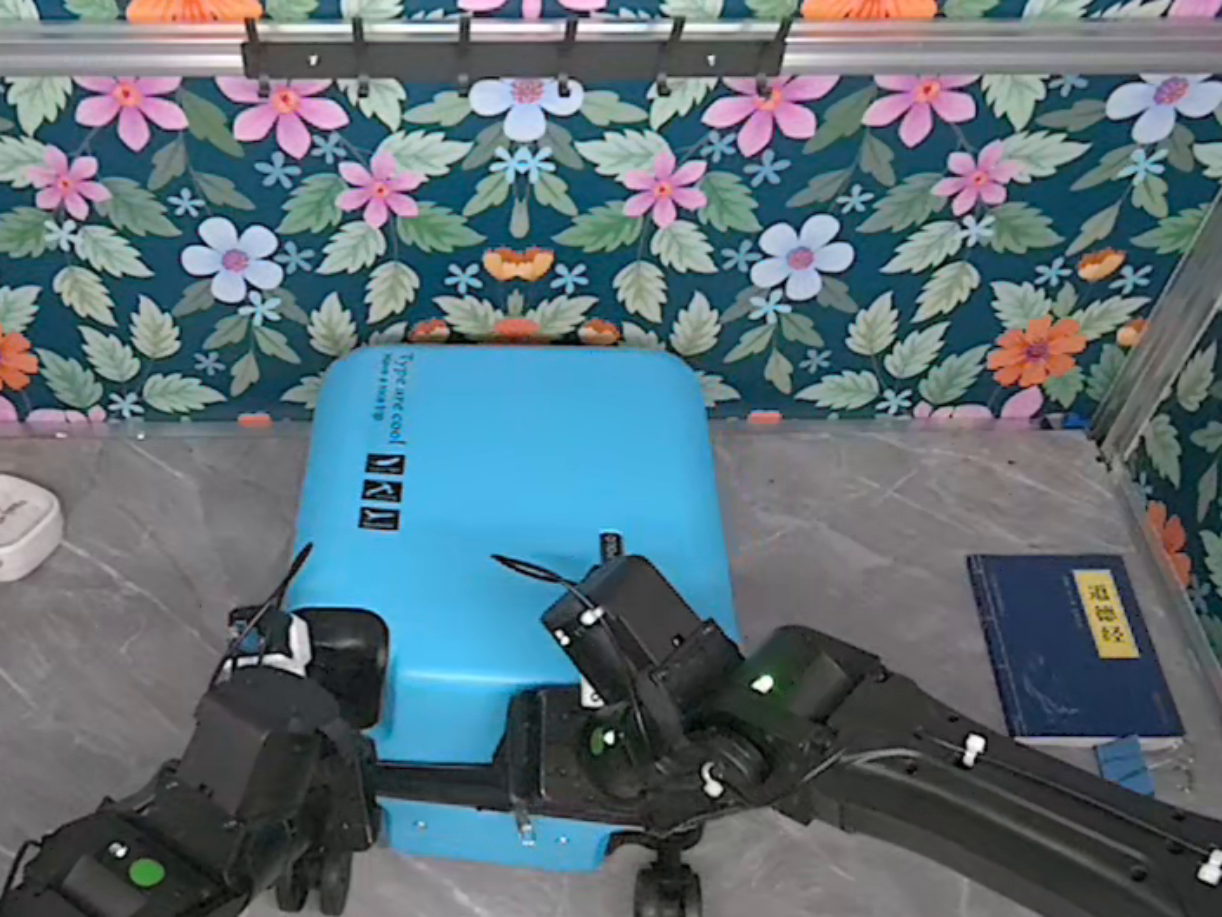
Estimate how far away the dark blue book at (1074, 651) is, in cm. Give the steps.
Physical size ≈ 13.5 cm
Opposite edges: (997, 670), (1150, 632)
Size in pixels = sqrt((1150 - 997)^2 + (670 - 632)^2) = 158 px
Focal length ≈ 1270 px
Depth = focal length * physical size / size in pixels = 1270 * 13.5 / 158 = 108.5 cm
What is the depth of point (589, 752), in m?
0.72
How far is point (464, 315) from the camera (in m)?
1.16
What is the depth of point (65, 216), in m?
1.08
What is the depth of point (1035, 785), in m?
0.52
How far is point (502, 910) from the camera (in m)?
0.92
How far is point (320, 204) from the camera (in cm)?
107.0
